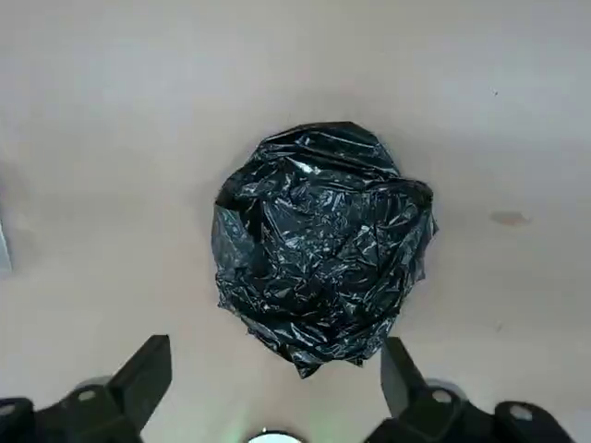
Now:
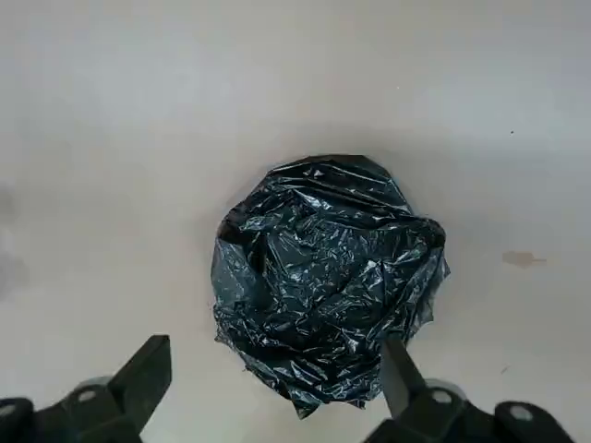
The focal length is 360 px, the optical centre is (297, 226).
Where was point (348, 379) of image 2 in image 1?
[346, 339]
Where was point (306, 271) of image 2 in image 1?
[302, 238]
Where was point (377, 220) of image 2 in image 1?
[366, 183]
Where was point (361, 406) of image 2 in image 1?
[359, 364]
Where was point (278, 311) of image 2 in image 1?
[277, 277]
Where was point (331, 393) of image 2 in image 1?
[330, 352]
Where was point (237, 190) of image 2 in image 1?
[233, 161]
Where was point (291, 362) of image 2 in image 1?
[291, 324]
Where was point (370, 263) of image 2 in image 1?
[364, 228]
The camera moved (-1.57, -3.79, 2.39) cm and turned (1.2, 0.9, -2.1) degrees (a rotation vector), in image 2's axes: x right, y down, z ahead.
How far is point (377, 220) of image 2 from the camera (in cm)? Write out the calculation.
Same point in image 1: (366, 183)
Lens distortion: small
With the camera's turn undone = (366, 183) rotated by (-1.2, -0.9, 2.1) degrees = (361, 193)
Disparity in y = 193 − 220 = -27 px
Pixels from centre = 193 − 226 = -33 px
Depth = (focal length × move down − pixels from centre × move ahead) ÷ disparity = (360 × (-3.79) − (-33) × 2.39) ÷ (-27) = (-1364.4 − (-78.87)) ÷ (-27) = -1285.53 ÷ (-27) = 47.6 cm
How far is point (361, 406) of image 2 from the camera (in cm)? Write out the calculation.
Same point in image 1: (359, 364)
Lens distortion: small
With the camera's turn undone = (359, 364) rotated by (-1.2, -0.9, 2.1) degrees = (348, 374)
Disparity in y = 374 − 406 = -32 px
Pixels from centre = 374 − 226 = 148 px
Depth = (focal length × move down − pixels from centre × move ahead) ÷ disparity = (360 × (-3.79) − 148 × 2.39) ÷ (-32) = (-1364.4 − 353.72) ÷ (-32) = -1718.12 ÷ (-32) = 53.7 cm
